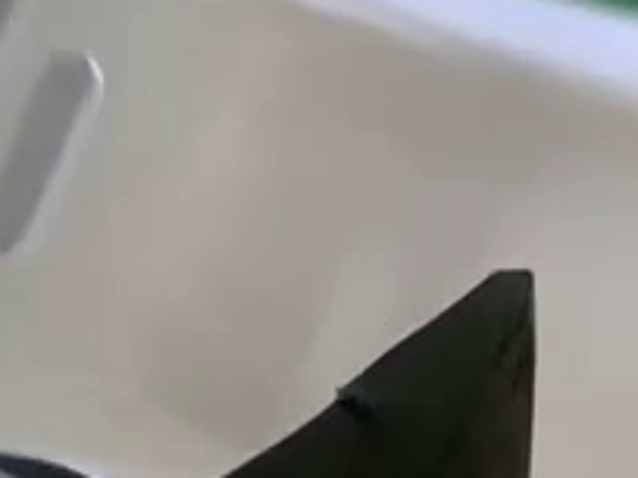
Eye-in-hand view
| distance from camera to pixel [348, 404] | 3.0 in. |
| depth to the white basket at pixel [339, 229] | 12.6 in. |
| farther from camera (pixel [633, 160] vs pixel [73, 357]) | Pixel [73, 357]. |
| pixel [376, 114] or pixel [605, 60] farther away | Pixel [376, 114]. |
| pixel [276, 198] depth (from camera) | 13.0 in. |
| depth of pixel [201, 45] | 12.4 in. |
